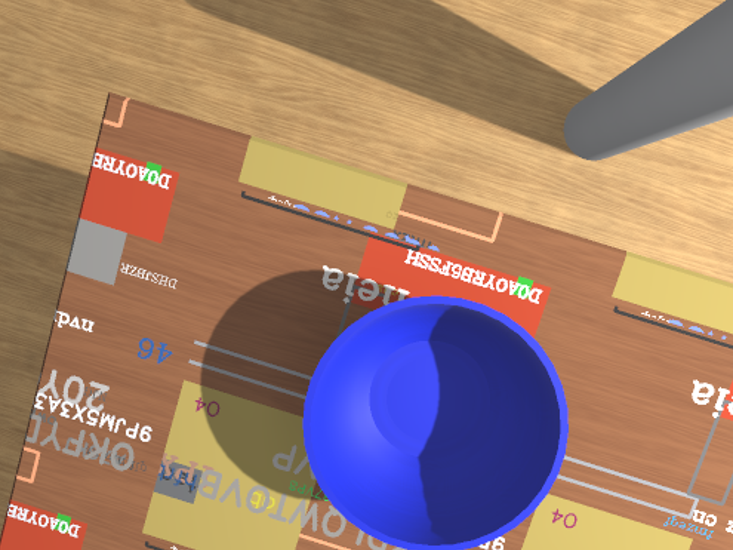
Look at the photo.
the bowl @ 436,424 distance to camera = 26.5 centimetres
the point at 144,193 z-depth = 26.8 centimetres
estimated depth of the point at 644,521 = 26.8 centimetres
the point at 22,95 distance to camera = 90.4 centimetres
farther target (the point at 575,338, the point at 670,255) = The point at 670,255
